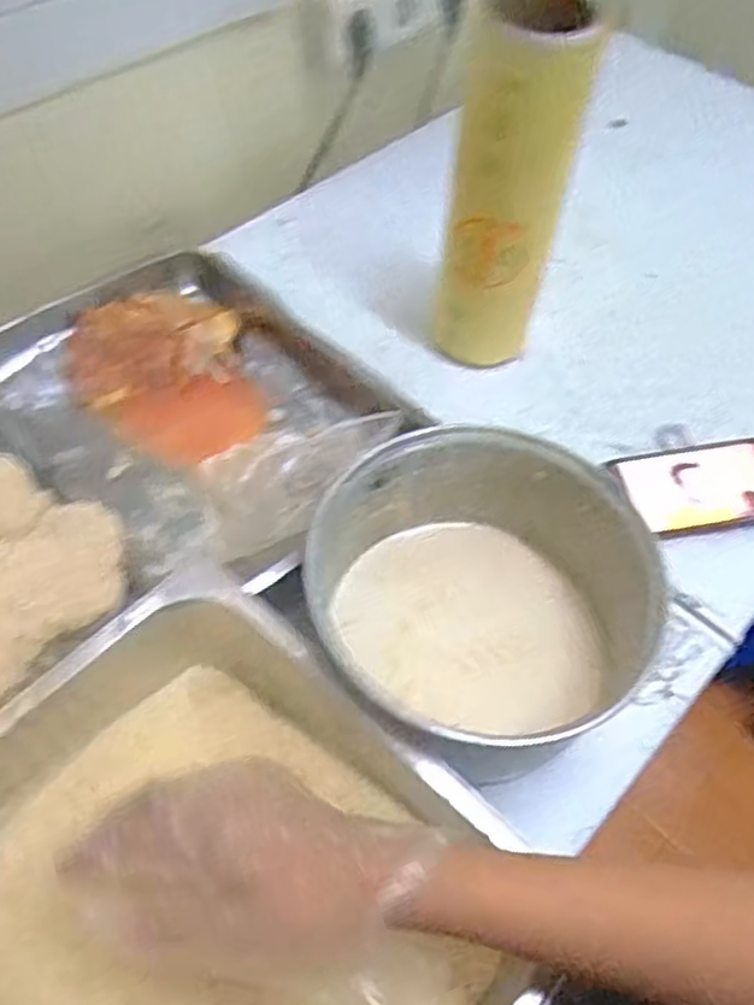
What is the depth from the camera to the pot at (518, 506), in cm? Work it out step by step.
Opposite edges: (304, 586), (667, 586)
True span parallel to the image plane ~ 26.2 cm
Apparent span = 667 - 304 = 363 px
Focal length ~ 810 px
Depth = focal length * true span / apparent span = 810 * 26.2 / 363 = 58.5 cm
